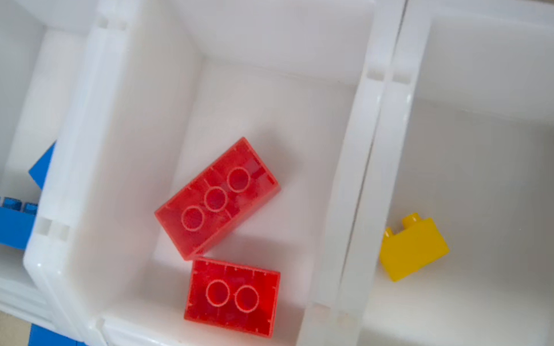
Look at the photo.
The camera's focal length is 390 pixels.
**Question:** Distance of the point at (83, 159) from the lens in millimetres? Return JSON.
**Answer:** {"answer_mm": 167}

**Question:** What depth would a depth sensor at the camera report for the point at (466, 331) in millimetres? Return JSON.
**Answer:** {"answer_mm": 200}

**Question:** Pick the nearer of the point at (408, 289) and the point at (29, 111). Return JSON.
**Answer:** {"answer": "point at (408, 289)"}

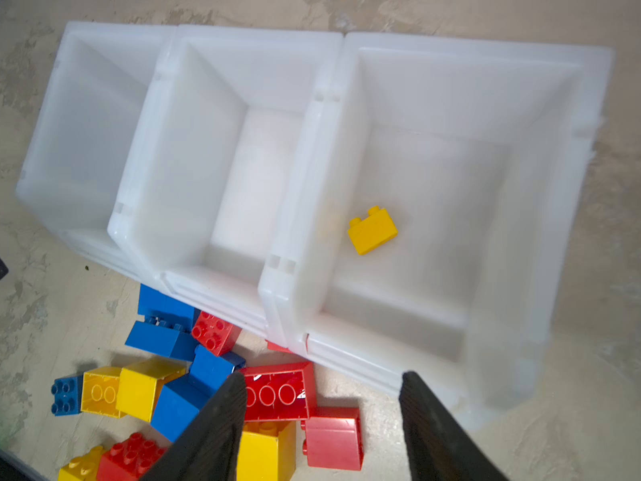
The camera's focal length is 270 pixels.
**Question:** Distance of the point at (237, 175) from the lens in millimetres? Return JSON.
**Answer:** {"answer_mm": 249}

**Question:** What depth would a depth sensor at the camera report for the point at (139, 209) in millimetres? Return JSON.
**Answer:** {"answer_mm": 184}

**Question:** Pick the nearer of the point at (178, 247) and the point at (525, 263). Return JSON.
**Answer:** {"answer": "point at (525, 263)"}

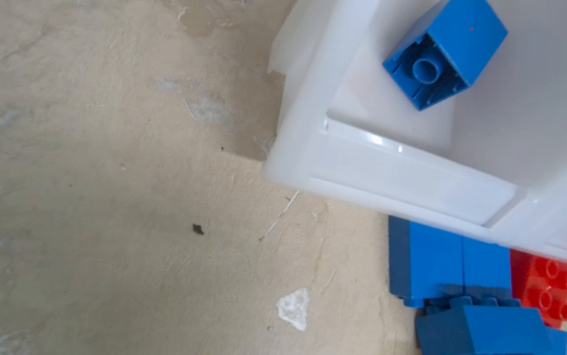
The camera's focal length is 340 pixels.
**Question:** Distance of the point at (362, 191) from the lens in millimetres? Return JSON.
**Answer:** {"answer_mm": 136}

**Question:** What depth would a depth sensor at the camera report for the point at (119, 2) in millimetres? Return JSON.
**Answer:** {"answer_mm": 147}

**Question:** Pick the nearer of the point at (318, 46) and the point at (125, 5). Return JSON.
**Answer:** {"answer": "point at (318, 46)"}

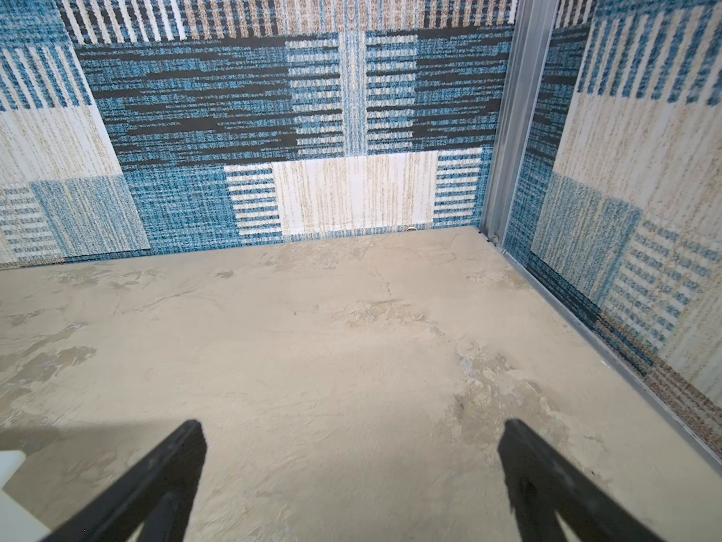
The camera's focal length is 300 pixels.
**Question:** Distance of the point at (360, 364) from the lens in millimetres? Return JSON.
**Answer:** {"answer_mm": 274}

**Question:** What depth would a depth sensor at the camera report for the point at (583, 267) in millimetres? Return JSON.
**Answer:** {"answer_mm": 360}

**Question:** Pick the nearer of the point at (203, 60) and the point at (123, 452). Return JSON.
**Answer:** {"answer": "point at (123, 452)"}

